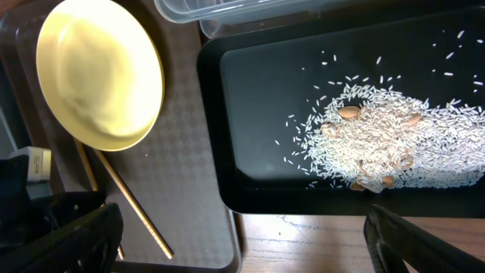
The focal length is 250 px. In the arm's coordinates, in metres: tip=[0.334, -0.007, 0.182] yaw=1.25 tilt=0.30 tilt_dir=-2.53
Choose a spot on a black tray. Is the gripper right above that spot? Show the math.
Black tray: at (256, 84)
Where the gripper would land: (283, 125)
Gap right in the image ≈ -0.031 m
Gap up in the image ≈ 0.045 m
Image right, in the arm's axes = (cos(yaw), sin(yaw)) = (cos(1.25), sin(1.25)) = (0.315, 0.949)
Image up, in the arm's axes = (-sin(yaw), cos(yaw)) = (-0.949, 0.315)
Move = gap right × image right + gap up × image up = -0.031 × (0.315, 0.949) + 0.045 × (-0.949, 0.315) = (-0.052, -0.015) m
New position = tip + move = (0.334, -0.007) + (-0.052, -0.015) = (0.282, -0.022) m
Length of the move = √((-0.052)² + (-0.015)²) = 0.054 m
Lined up (within 0.02 m)? 0.054 ≥ 0.02, so no
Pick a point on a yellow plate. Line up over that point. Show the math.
Yellow plate: at (100, 73)
Where the gripper would land: (283, 125)
Gap right in the image ≈ -0.236 m
Gap up in the image ≈ 0.057 m
Image right, in the arm's axes = (cos(yaw), sin(yaw)) = (cos(1.25), sin(1.25)) = (0.315, 0.949)
Image up, in the arm's axes = (-sin(yaw), cos(yaw)) = (-0.949, 0.315)
Move = gap right × image right + gap up × image up = -0.236 × (0.315, 0.949) + 0.057 × (-0.949, 0.315) = (-0.128, -0.206) m
New position = tip + move = (0.334, -0.007) + (-0.128, -0.206) = (0.206, -0.213) m
Length of the move = √((-0.128)² + (-0.206)²) = 0.243 m
Lined up before moving (within 0.02 m)? 0.243 ≥ 0.02, so no
